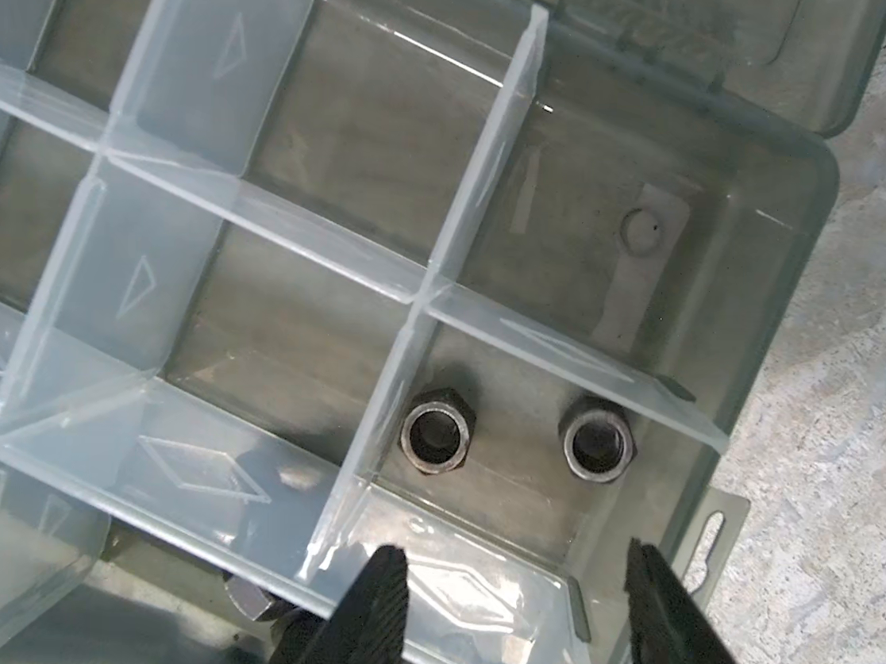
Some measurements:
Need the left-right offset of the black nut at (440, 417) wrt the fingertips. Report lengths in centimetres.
1.9 cm to the left to line up with the black nut at (440, 417).

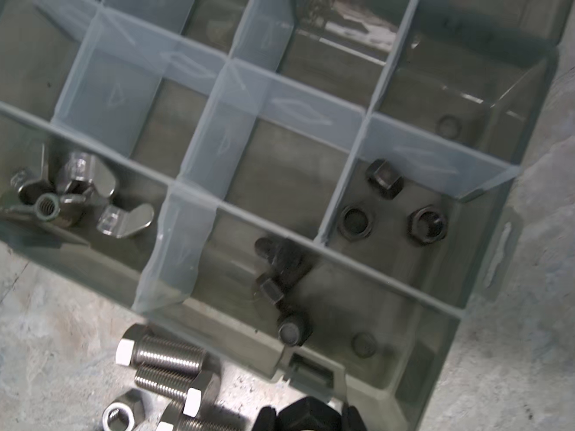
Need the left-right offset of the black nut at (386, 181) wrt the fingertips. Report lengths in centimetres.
4.8 cm to the right to line up with the black nut at (386, 181).

